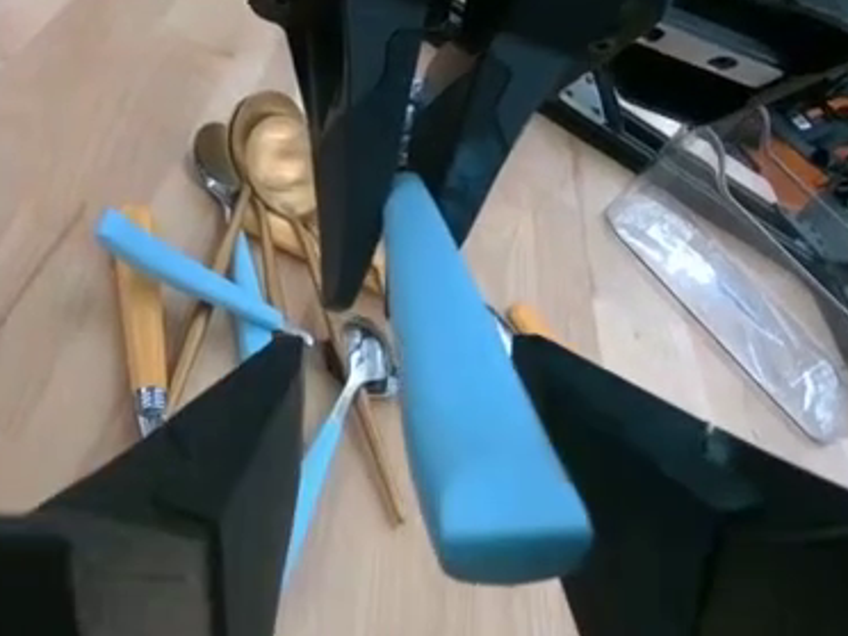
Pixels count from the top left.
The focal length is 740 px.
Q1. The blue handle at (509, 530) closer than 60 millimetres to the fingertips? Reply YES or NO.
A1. YES

